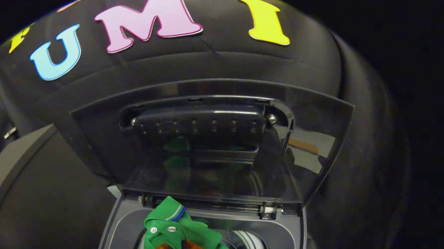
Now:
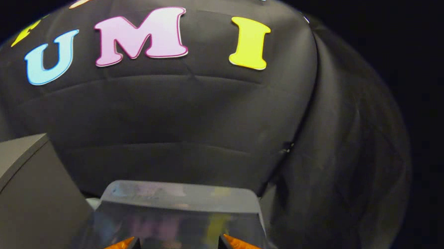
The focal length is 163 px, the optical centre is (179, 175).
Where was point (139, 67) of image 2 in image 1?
[154, 48]
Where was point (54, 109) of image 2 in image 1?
[77, 99]
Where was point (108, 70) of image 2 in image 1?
[121, 55]
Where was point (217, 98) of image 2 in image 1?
[245, 74]
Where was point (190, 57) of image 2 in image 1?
[206, 34]
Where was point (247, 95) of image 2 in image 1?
[276, 70]
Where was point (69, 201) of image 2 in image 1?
[94, 189]
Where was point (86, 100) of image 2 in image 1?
[108, 86]
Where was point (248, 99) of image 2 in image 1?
[277, 74]
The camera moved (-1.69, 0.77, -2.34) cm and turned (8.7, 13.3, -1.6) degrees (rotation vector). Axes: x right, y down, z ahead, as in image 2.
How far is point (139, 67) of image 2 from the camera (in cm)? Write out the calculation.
Same point in image 1: (154, 48)
Lens distortion: too large to triangulate
Depth ≈ 44.7 cm
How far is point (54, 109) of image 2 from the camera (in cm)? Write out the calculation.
Same point in image 1: (77, 99)
Lens distortion: too large to triangulate
Depth ≈ 53.4 cm
